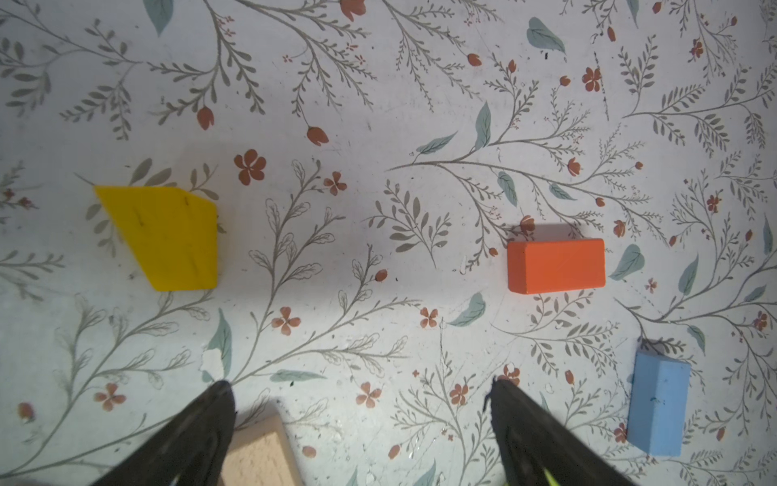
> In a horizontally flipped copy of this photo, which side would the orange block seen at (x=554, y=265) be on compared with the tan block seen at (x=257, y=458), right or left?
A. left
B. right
A.
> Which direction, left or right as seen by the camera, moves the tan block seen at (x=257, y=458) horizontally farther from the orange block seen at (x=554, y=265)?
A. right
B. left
B.
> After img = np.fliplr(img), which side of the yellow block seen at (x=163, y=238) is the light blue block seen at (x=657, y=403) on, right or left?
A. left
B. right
A.
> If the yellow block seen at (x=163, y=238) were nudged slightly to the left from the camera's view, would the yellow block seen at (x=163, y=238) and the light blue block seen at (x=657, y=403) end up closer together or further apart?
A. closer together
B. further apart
B.
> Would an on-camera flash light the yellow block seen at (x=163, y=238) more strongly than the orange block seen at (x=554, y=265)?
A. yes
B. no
A.
